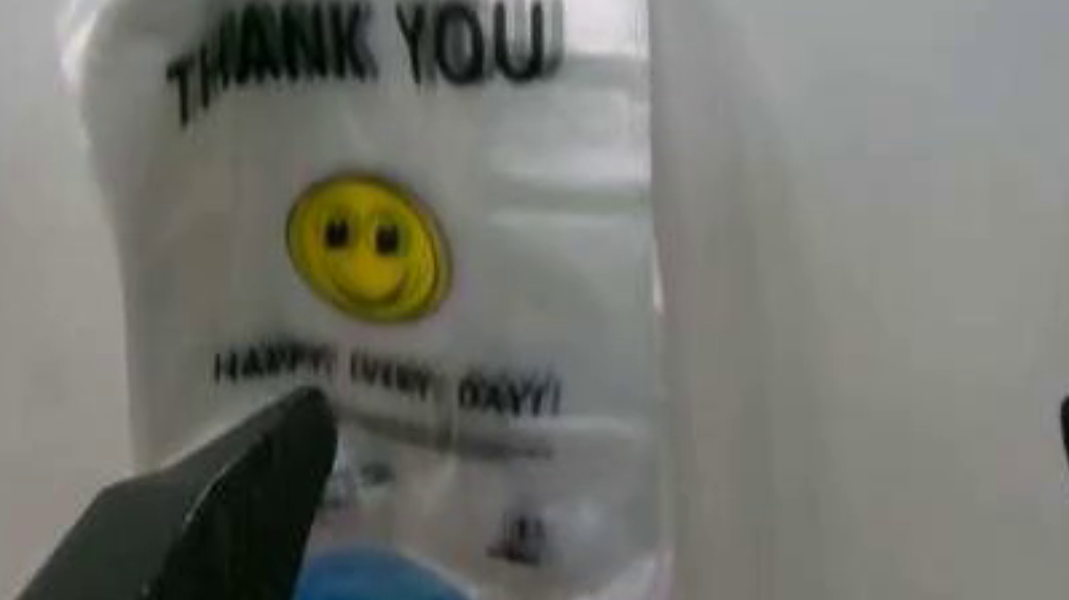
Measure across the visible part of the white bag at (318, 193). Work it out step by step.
True size: about 26.0 cm
Endpoints: (108, 201), (649, 181)
Apparent size = sqrt((649 - 108)^2 + (201 - 181)^2) = 541 px
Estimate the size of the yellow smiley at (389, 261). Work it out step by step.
True size: about 10.1 cm
Endpoints: (299, 201), (444, 298)
Apparent size = sqrt((444 - 299)^2 + (298 - 201)^2) = 174 px
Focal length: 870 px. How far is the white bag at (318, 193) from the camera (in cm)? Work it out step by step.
Depth = focal length * true size / apparent size = 870 * 26.0 / 541 = 41.8 cm
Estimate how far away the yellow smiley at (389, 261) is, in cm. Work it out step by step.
Depth = focal length * true size / apparent size = 870 * 10.1 / 174 = 50.5 cm
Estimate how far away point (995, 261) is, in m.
0.480
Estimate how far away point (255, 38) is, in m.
0.467
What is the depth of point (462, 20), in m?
0.416
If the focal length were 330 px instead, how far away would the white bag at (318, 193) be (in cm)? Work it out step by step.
Depth = focal length * true size / apparent size = 330 * 26.0 / 541 = 15.9 cm
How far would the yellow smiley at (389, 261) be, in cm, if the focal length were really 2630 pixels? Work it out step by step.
Depth = focal length * true size / apparent size = 2630 * 10.1 / 174 = 152.7 cm
